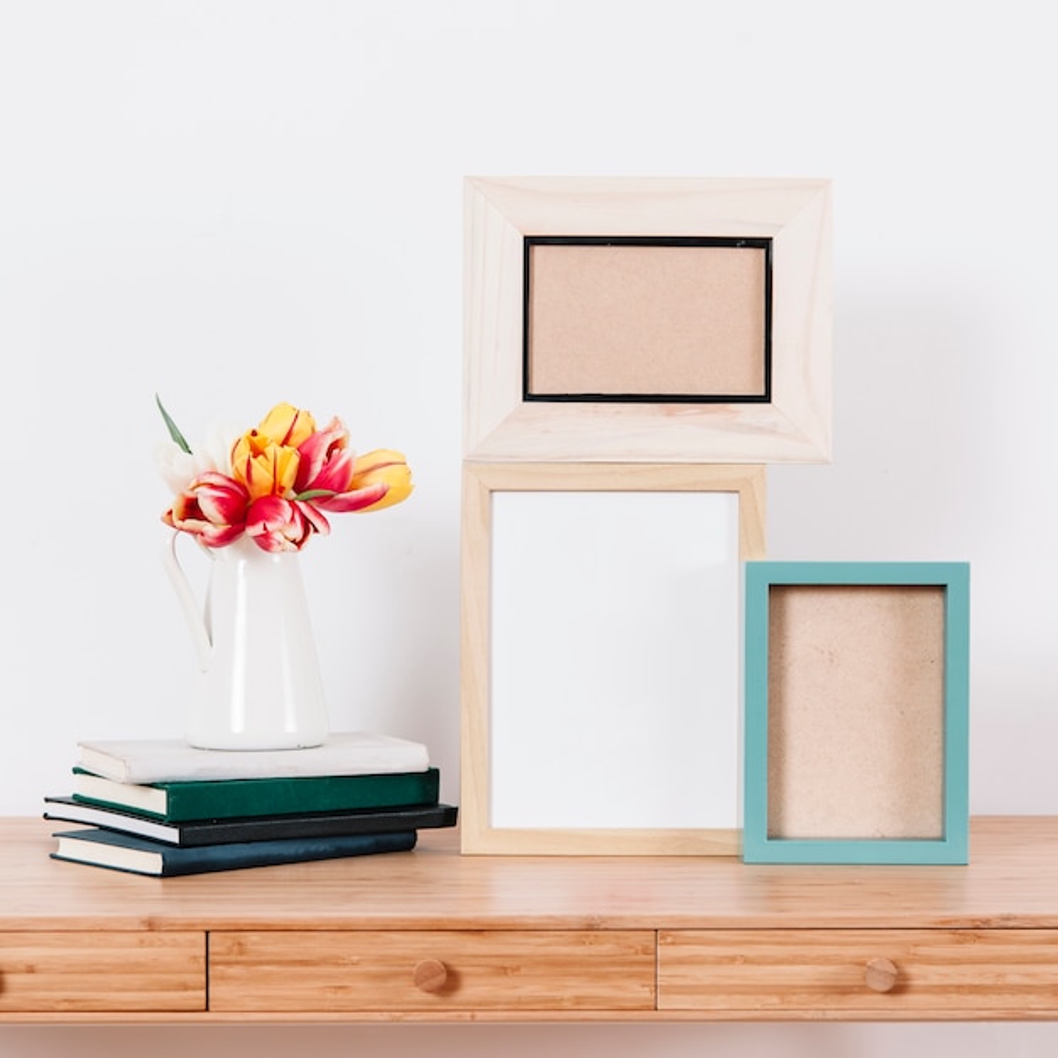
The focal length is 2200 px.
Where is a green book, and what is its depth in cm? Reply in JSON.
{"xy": [259, 795], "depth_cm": 141.9}
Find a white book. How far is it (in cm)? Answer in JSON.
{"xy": [249, 763], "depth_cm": 142.8}
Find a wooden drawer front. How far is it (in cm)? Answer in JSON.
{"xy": [433, 970], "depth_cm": 129.8}
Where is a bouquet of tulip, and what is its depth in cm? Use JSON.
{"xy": [276, 482], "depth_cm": 143.9}
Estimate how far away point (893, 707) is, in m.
1.445
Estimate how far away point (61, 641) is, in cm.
167.0
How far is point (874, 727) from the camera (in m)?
1.444
